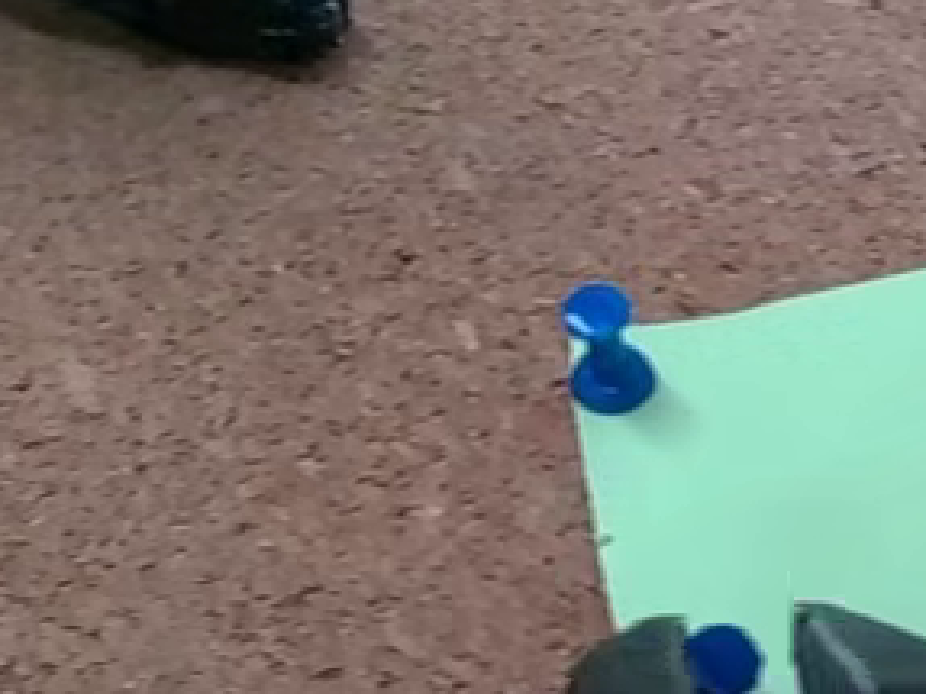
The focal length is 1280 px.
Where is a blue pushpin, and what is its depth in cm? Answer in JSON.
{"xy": [614, 376], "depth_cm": 12.9}
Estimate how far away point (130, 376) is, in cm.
13.4
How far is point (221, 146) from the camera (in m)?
0.16
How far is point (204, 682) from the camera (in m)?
0.11
